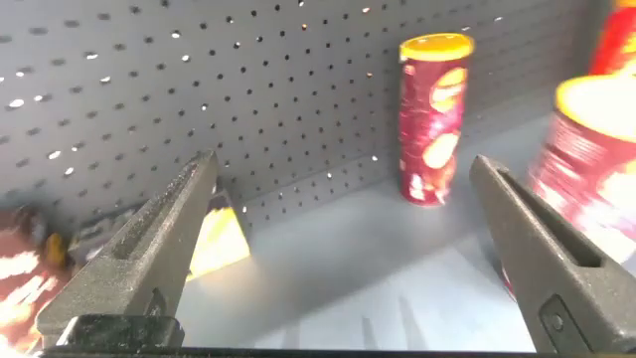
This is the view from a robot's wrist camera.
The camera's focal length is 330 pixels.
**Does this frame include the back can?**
yes

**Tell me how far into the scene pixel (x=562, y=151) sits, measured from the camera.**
The depth of pixel (x=562, y=151) is 24cm.

